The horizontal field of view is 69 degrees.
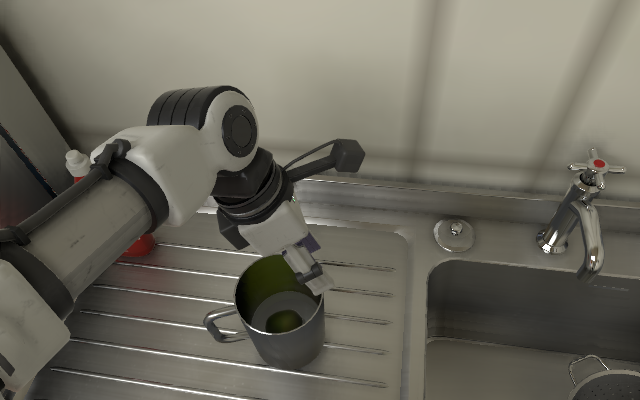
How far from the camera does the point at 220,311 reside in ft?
1.889

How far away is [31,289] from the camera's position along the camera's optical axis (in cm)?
23.1

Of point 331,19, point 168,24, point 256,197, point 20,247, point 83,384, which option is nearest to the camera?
point 20,247

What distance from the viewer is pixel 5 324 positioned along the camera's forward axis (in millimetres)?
217

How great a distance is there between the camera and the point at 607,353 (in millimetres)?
891

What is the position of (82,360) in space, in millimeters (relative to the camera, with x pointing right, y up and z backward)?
(-346, -234, -677)

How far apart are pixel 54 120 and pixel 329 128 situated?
1.567ft

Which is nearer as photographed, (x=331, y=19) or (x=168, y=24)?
(x=331, y=19)

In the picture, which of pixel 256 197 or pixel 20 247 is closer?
pixel 20 247

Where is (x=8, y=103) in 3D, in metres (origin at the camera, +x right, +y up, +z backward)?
(-0.449, 0.139, -0.669)

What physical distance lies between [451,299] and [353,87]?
1.417 ft

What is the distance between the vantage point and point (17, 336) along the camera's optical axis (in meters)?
0.222

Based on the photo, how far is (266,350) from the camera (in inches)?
23.49

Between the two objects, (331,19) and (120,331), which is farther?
(120,331)

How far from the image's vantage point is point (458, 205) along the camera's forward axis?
30.31 inches

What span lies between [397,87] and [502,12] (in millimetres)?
156

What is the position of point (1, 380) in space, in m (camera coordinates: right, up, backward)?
(-0.153, -0.087, -0.224)

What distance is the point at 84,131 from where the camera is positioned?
80.5 centimetres

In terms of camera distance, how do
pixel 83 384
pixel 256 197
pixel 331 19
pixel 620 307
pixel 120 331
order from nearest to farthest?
pixel 256 197 < pixel 331 19 < pixel 83 384 < pixel 120 331 < pixel 620 307

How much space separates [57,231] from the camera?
0.256 metres

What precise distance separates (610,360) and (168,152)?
3.142ft

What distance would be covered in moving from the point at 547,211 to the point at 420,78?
0.324 meters

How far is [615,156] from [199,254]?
0.651m
